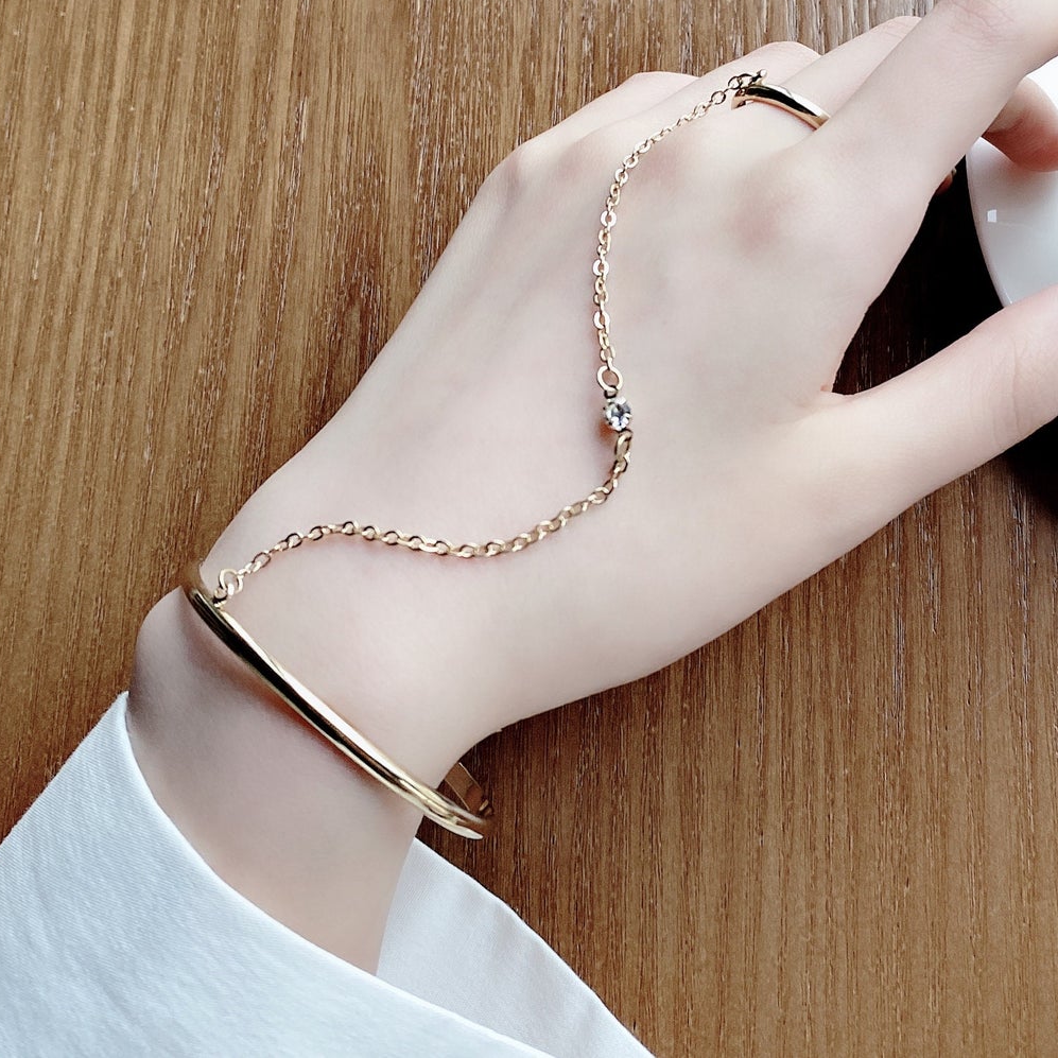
Query: Roughly how long would you say the gold bangle bracelet @ (341, 731) is?
A: 33 millimetres B: 103 millimetres C: 19 millimetres D: 58 millimetres
Result: D
Query: Quick one: depth of the gold chain @ (603, 378)?
A: 522 millimetres B: 306 millimetres C: 180 millimetres D: 105 millimetres
Result: B
